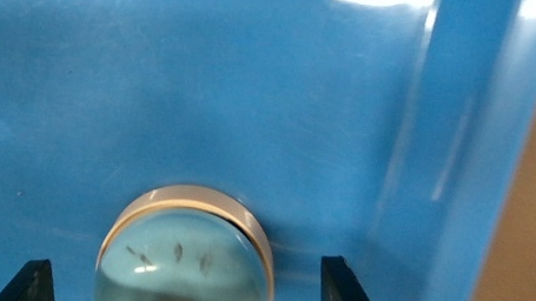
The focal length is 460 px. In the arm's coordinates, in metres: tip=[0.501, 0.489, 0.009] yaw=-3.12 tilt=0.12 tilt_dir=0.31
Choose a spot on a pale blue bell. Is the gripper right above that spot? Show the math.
Pale blue bell: pixel (183, 281)
Going straight down, the gripper lands at: (187, 266)
Offset right in the picture: about 0.003 m
Offset up in the picture: about 0.008 m (as if seen from straight overhead; perspective puts the point's pixel below the landing spot)
Picture right, in the arm's axes = (cos(yaw), sin(yaw)) = (cos(-3.12), sin(-3.12)) = (-1.000, -0.022)
Picture up, in the arm's axes = (-sin(yaw), cos(yaw)) = (0.022, -1.000)
Move = offset right * picture right + offset up * picture up = 0.003 * (-1.000, -0.022) + 0.008 * (0.022, -1.000) = (-0.003, -0.008) m
Goal = tip + move = (0.501, 0.489) + (-0.003, -0.008) = (0.498, 0.481) m
Length of the move = sqrt((-0.003)^2 + (-0.008)^2) = 0.009 m
Lined up (within 0.02 m)? 0.009 < 0.02, so yes
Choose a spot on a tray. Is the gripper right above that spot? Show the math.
Tray: pixel (191, 52)
Going straight down, the gripper lands at: (187, 266)
Offset right in the picture: about 0.003 m
Offset up in the picture: about 0.076 m
Picture right, in the arm's axes = (cos(yaw), sin(yaw)) = (cos(-3.12), sin(-3.12)) = (-1.000, -0.022)
Picture up, in the arm's axes = (-sin(yaw), cos(yaw)) = (0.022, -1.000)
Move = offset right * picture right + offset up * picture up = 0.003 * (-1.000, -0.022) + 0.076 * (0.022, -1.000) = (-0.001, -0.076) m
Goal = tip + move = (0.501, 0.489) + (-0.001, -0.076) = (0.500, 0.413) m
Length of the move = sqrt((-0.001)^2 + (-0.076)^2) = 0.076 m
Lined up (within 0.02 m)? 0.076 >= 0.02, so no
